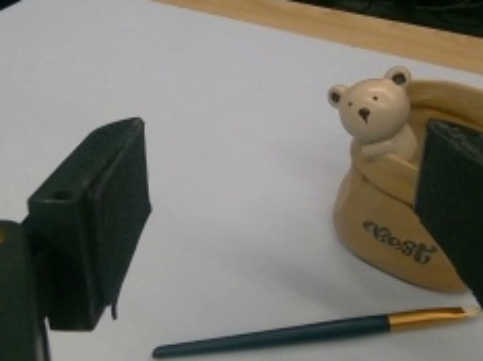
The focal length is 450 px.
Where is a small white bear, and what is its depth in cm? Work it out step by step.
Location: (374, 104)
Endpoints: (368, 79), (375, 155)
Size in the image = sqrt((375 - 368)^2 + (155 - 79)^2) = 76 px
Real size ≈ 3.1 cm
Depth = focal length * real size / size in the image = 450 * 3.1 / 76 = 18.4 cm
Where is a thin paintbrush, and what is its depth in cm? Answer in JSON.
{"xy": [382, 322], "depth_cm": 20.4}
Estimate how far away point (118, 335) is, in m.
0.217
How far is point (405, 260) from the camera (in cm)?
20.6
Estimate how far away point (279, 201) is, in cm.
27.3
